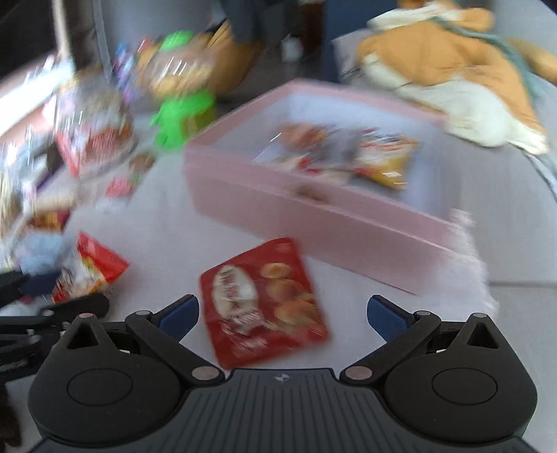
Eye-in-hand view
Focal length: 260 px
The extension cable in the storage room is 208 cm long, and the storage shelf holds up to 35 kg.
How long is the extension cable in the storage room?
The extension cable is 208 cm long.

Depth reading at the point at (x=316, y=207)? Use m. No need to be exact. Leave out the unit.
0.16

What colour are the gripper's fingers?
Black

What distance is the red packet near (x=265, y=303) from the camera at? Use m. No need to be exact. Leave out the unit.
0.15

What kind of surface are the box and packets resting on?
A light grey tabletop

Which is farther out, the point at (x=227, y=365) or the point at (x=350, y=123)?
point at (x=350, y=123)

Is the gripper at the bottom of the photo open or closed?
Open

